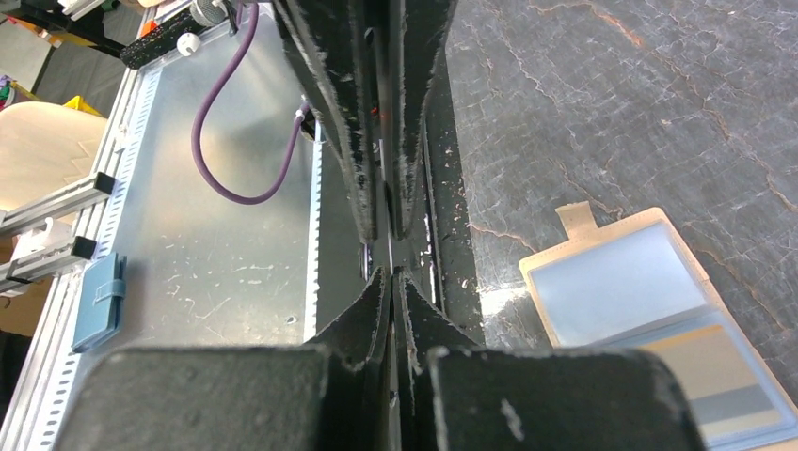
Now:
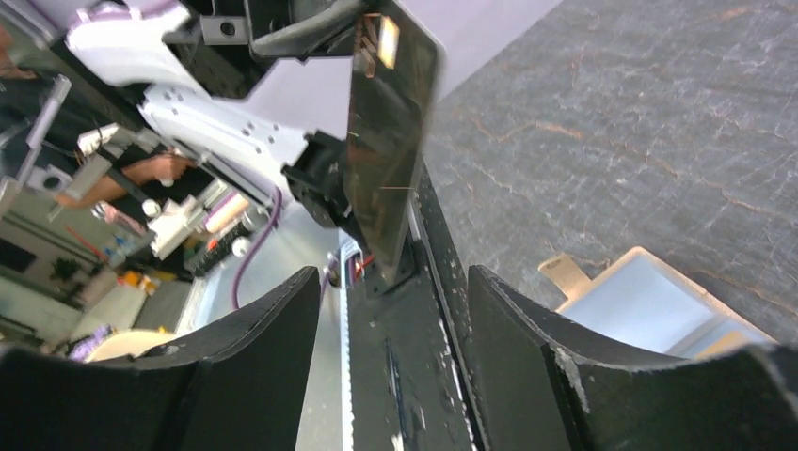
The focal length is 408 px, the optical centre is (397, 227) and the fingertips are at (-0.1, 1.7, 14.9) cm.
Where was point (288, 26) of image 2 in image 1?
out of view
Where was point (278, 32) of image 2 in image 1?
out of view
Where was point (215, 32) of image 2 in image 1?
out of view
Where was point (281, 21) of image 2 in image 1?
out of view
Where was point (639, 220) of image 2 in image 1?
[668, 176]
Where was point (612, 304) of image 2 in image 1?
[614, 262]
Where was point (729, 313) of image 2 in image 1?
[720, 304]
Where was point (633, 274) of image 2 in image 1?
[647, 240]
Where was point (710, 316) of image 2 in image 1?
[701, 303]
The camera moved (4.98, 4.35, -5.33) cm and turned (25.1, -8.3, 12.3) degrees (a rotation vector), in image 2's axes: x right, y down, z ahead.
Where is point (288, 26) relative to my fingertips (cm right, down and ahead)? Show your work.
Match in image 1: out of view, so can't triangulate
Depth ≈ 16.4 cm
Right of the camera = (x - centre x) * depth / focal length = (288 - 397) * 16.4 / 408 = -4.4 cm
Down from the camera = (y - centre y) * depth / focal length = (26 - 227) * 16.4 / 408 = -8.1 cm
Offset = (right, down, depth) - fingertips = (-4.4, -8.1, 16.4) - (-0.1, 1.7, 14.9) = (-4.3, -9.8, 1.5) cm
If I closed now, would that point be between the fingertips? no
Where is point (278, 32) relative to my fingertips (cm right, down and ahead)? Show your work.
Match in image 1: out of view, so can't triangulate
Depth ≈ 15.6 cm
Right of the camera = (x - centre x) * depth / focal length = (278 - 397) * 15.6 / 408 = -4.5 cm
Down from the camera = (y - centre y) * depth / focal length = (32 - 227) * 15.6 / 408 = -7.5 cm
Offset = (right, down, depth) - fingertips = (-4.5, -7.5, 15.6) - (-0.1, 1.7, 14.9) = (-4.4, -9.2, 0.7) cm
If I closed now, would that point be between the fingertips? no
